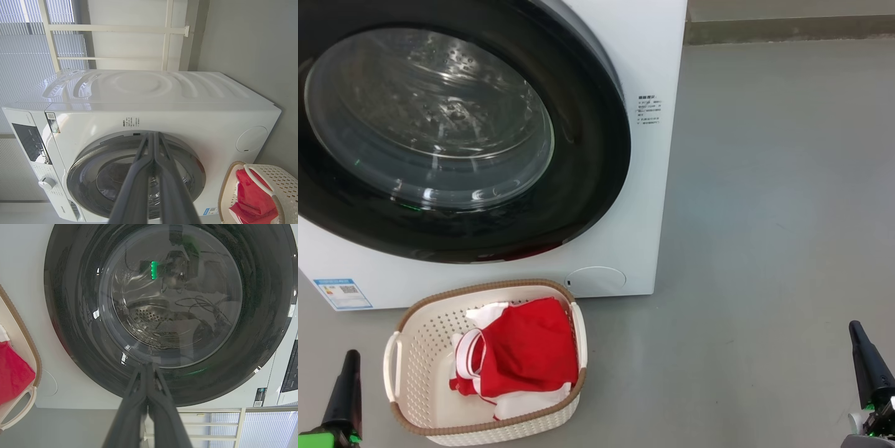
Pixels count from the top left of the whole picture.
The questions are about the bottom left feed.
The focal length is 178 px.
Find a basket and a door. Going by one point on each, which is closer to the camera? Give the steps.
Basket: pixel (22, 318), depth ≈ 39.6 cm
Door: pixel (76, 318), depth ≈ 34.7 cm
Depths: 34.7 < 39.6
Closer to the camera: door
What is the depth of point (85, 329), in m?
0.358
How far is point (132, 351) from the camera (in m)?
0.412
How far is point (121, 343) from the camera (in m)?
0.404
